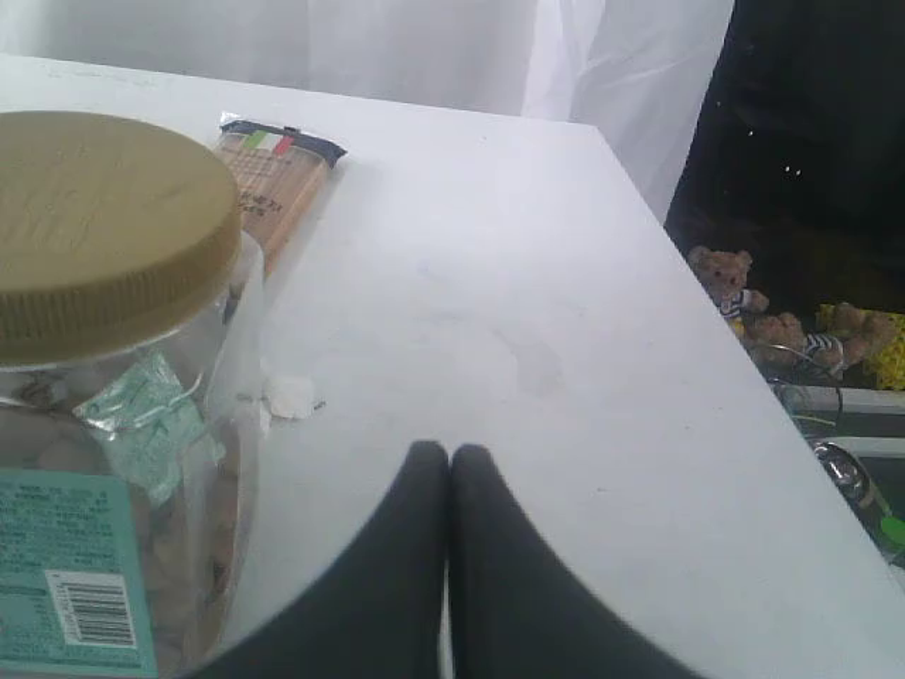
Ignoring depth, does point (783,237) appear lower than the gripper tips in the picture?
No.

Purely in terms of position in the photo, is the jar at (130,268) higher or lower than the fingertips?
Higher.

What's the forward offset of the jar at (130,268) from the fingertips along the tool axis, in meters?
0.045 meters.

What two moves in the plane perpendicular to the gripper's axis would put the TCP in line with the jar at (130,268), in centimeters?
6.8 centimeters to the left / 2.7 centimeters up.

